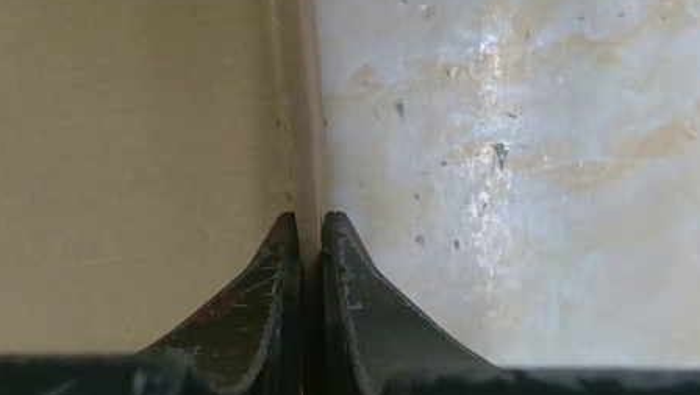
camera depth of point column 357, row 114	0.177 meters.
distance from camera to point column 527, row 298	0.194 meters.
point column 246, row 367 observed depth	0.072 meters.
